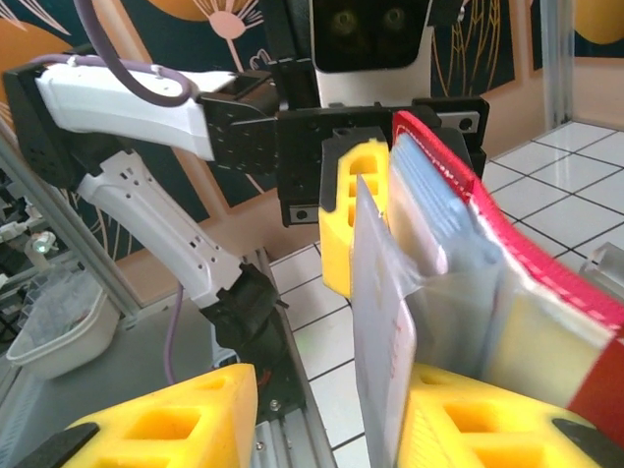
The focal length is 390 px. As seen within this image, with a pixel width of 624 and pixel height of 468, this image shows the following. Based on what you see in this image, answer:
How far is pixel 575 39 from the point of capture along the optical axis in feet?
2.554

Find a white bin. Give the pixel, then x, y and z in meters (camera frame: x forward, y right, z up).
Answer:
[57, 333], at (0.708, -0.471, -0.184)

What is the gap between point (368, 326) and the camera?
9.6 centimetres

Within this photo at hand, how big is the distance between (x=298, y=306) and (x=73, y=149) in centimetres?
38.7

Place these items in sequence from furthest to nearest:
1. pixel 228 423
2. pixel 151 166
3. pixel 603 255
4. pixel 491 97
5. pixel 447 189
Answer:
pixel 491 97 → pixel 151 166 → pixel 603 255 → pixel 447 189 → pixel 228 423

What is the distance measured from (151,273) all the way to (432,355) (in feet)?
2.598

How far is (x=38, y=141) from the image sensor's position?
0.372 meters

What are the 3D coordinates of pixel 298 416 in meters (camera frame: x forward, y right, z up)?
(0.464, -0.017, -0.220)

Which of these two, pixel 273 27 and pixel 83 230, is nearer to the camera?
pixel 273 27

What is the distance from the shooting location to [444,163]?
0.099 m

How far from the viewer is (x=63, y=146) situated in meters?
0.379

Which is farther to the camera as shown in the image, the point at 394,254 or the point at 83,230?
the point at 83,230

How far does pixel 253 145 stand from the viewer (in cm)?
27.8

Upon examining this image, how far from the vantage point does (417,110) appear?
0.558 ft

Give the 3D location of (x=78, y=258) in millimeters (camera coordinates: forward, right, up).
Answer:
(719, -437, -45)

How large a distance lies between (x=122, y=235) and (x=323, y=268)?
70.2 cm

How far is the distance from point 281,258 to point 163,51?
41.7 cm

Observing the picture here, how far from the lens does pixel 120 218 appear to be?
42.4 centimetres

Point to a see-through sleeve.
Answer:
(381,323)
